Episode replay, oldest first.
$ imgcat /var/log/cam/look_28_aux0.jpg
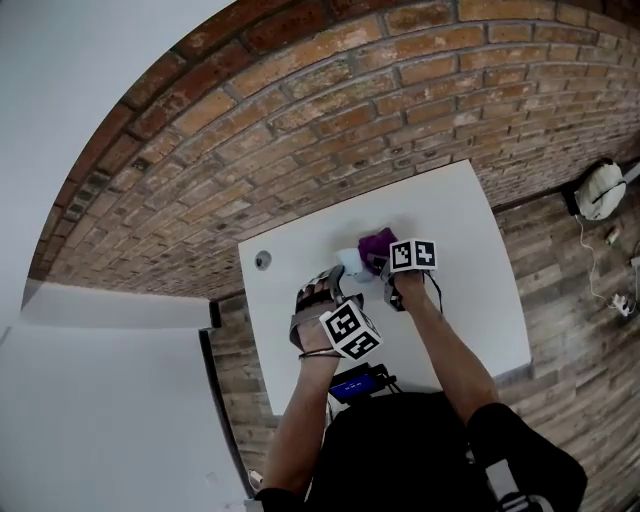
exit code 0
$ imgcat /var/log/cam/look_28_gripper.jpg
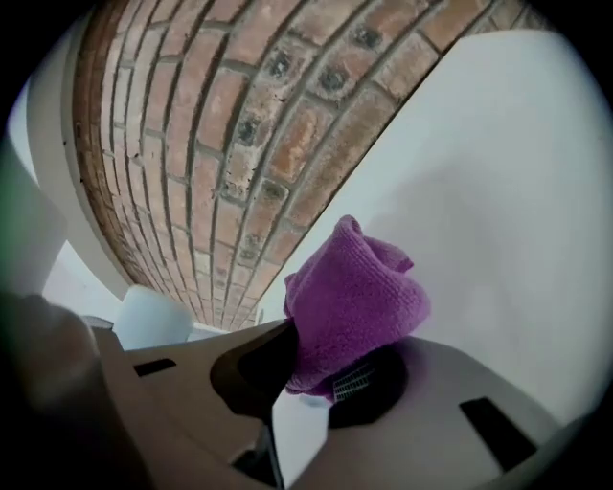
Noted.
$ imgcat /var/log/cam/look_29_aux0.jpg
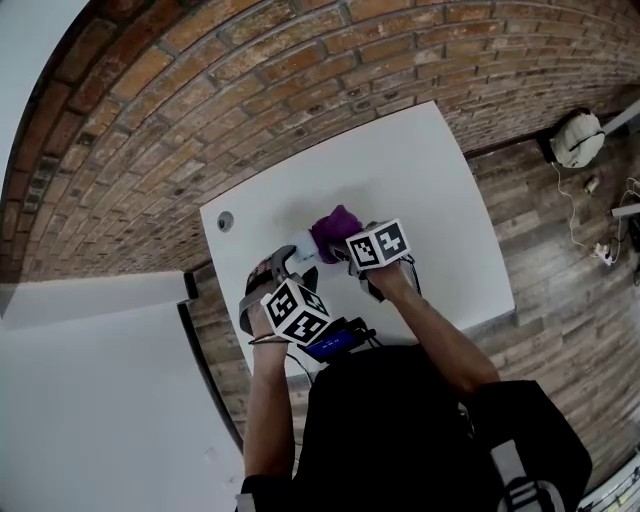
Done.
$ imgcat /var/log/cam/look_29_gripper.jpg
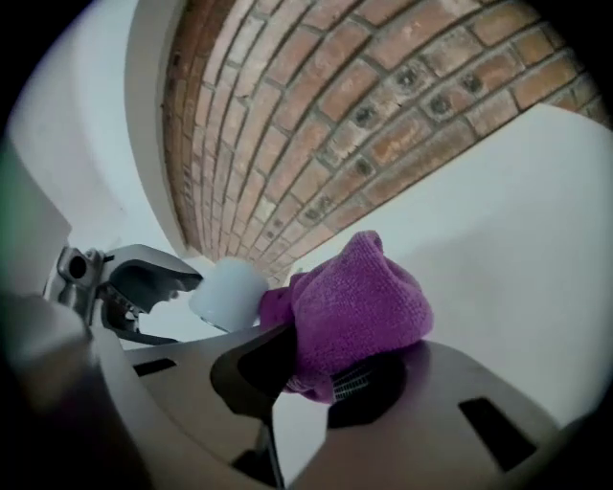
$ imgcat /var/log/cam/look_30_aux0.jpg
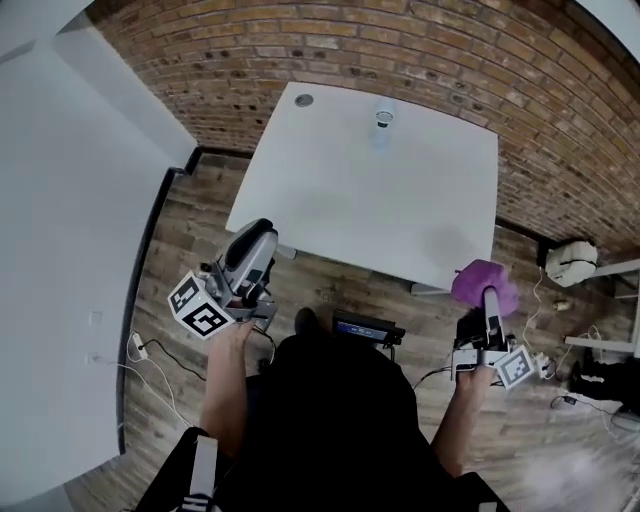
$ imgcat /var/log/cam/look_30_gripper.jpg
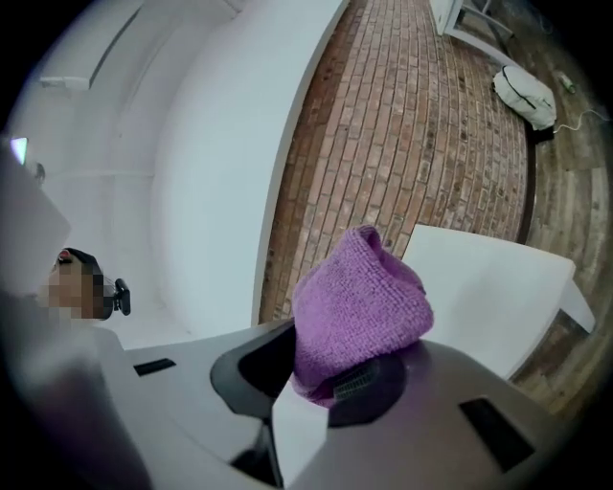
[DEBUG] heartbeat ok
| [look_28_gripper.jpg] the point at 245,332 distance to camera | 7.4 centimetres |
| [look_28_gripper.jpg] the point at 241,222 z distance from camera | 26.0 centimetres |
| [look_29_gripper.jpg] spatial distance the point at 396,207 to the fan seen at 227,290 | 30.1 centimetres |
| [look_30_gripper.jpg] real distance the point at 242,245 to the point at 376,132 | 88.4 centimetres |
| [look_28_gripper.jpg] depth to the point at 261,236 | 28.6 centimetres |
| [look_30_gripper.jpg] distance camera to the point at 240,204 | 68.3 centimetres |
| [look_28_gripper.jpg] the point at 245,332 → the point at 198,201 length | 26.3 centimetres |
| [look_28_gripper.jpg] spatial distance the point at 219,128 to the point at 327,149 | 15.3 centimetres |
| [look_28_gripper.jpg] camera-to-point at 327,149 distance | 17.3 centimetres |
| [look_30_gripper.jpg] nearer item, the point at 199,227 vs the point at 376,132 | the point at 376,132 |
